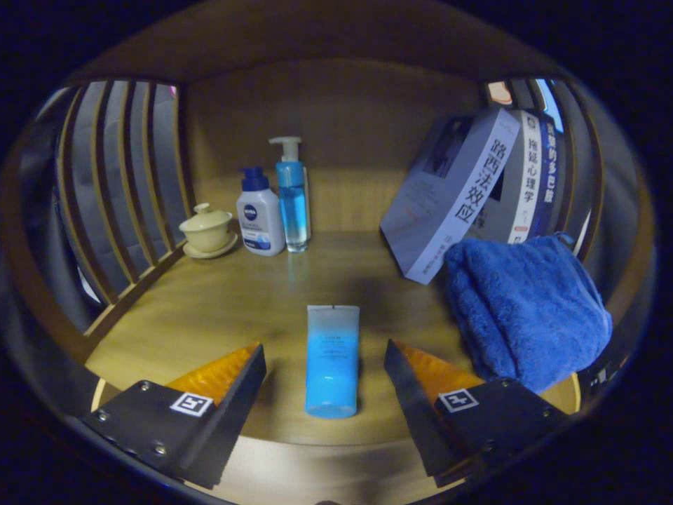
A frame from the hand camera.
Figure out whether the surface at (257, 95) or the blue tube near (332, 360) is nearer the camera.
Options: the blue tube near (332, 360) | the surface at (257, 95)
the blue tube near (332, 360)
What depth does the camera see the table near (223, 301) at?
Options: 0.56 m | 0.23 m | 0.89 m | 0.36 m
0.23 m
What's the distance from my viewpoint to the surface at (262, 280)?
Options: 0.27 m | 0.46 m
0.27 m
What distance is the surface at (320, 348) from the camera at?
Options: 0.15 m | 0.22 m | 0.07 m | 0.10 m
0.15 m
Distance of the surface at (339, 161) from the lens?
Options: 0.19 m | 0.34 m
0.34 m
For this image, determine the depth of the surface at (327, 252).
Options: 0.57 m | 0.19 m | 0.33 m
0.33 m
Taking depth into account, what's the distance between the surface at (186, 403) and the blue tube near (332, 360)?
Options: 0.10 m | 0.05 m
0.10 m
